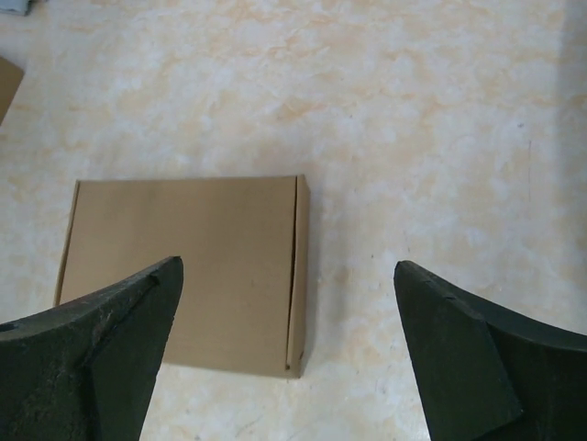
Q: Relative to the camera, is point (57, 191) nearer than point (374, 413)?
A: No.
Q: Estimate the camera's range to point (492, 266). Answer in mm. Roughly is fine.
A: 357
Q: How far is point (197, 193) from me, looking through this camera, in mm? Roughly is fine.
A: 370
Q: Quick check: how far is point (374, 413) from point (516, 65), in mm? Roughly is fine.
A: 402
